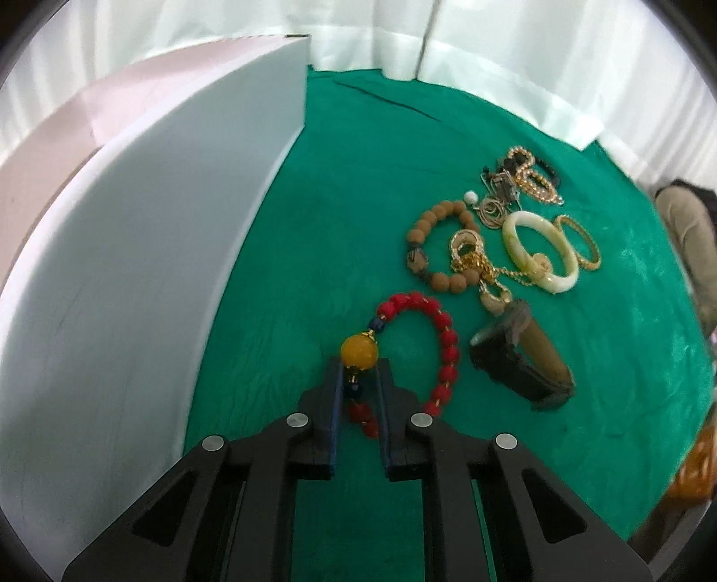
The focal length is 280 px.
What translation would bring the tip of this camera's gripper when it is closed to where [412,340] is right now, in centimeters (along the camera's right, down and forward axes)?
(2.9, -1.2, 0.9)

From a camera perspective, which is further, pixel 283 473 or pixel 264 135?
pixel 264 135

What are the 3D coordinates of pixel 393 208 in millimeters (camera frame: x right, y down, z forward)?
(26, -62, 187)

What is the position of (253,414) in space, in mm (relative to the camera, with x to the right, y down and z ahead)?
(-45, 52, 108)

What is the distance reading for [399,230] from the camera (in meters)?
0.177

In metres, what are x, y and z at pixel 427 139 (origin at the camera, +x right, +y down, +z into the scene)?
(0.076, -0.167, 0.254)

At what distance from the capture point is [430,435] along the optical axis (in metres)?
0.070

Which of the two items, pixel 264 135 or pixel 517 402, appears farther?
pixel 264 135

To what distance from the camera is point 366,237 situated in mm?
170

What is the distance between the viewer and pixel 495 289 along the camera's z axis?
164 mm

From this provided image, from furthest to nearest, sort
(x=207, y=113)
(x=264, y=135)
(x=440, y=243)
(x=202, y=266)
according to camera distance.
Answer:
(x=440, y=243) > (x=264, y=135) > (x=202, y=266) > (x=207, y=113)

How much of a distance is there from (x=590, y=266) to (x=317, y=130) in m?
0.294

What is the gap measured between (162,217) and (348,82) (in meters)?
0.386

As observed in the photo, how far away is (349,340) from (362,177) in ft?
0.447

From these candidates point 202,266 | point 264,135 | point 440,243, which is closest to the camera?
point 202,266

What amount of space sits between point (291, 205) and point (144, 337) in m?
0.132

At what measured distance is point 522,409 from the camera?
0.408 feet

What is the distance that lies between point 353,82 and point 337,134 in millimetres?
188

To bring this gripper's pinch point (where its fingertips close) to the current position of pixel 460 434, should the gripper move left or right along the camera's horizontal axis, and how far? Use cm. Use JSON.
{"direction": "right", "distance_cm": 3.3}

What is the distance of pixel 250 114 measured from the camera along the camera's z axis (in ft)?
0.377

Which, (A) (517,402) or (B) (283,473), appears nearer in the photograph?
(B) (283,473)

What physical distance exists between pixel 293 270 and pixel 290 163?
107 millimetres

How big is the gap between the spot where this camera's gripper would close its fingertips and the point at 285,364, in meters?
0.033

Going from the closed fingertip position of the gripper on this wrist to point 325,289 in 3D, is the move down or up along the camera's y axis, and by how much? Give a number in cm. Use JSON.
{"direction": "up", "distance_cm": 3.8}

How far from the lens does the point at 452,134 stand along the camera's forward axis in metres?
0.273

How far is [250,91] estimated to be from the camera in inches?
4.09

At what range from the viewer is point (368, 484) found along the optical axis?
9.9 cm
